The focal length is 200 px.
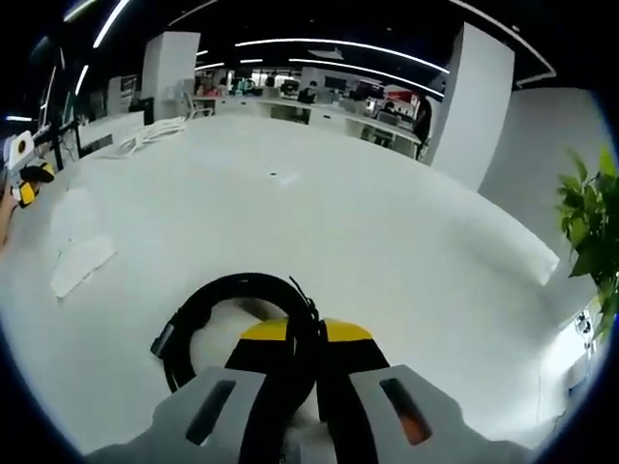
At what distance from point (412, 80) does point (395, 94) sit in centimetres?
59.8

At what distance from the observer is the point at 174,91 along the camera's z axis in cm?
262.1

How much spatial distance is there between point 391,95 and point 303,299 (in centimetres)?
502.5

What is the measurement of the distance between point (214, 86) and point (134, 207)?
4.578 metres

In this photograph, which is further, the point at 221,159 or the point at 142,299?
the point at 221,159

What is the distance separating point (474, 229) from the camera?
322 mm

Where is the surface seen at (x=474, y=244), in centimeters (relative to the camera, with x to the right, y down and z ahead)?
(29.8, 2.5, 27.4)

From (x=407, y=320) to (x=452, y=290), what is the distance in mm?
86

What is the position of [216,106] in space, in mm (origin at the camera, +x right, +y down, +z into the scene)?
(-1248, -1684, 2198)

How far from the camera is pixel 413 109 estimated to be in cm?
352.6

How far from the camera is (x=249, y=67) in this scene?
353.0 centimetres

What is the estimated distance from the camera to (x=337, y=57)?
140.00 inches

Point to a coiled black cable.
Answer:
(237, 290)

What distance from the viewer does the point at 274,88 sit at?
341.9 cm

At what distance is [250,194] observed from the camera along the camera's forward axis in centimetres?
26.1

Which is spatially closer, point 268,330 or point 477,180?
point 268,330

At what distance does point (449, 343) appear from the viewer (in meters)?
0.130

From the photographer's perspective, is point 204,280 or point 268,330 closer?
point 268,330
